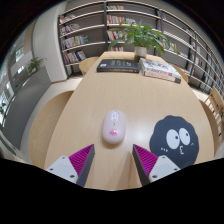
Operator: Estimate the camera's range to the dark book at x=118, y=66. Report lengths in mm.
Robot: 457 millimeters.
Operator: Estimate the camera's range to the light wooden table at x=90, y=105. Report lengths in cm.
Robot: 30.7 centimeters.
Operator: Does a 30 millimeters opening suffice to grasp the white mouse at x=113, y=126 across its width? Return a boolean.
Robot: False
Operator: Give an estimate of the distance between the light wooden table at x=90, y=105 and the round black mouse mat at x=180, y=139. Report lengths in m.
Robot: 0.331 meters.
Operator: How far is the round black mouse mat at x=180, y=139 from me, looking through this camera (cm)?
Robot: 20.0 centimeters.
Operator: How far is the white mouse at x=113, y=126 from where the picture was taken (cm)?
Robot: 21.1 centimeters.
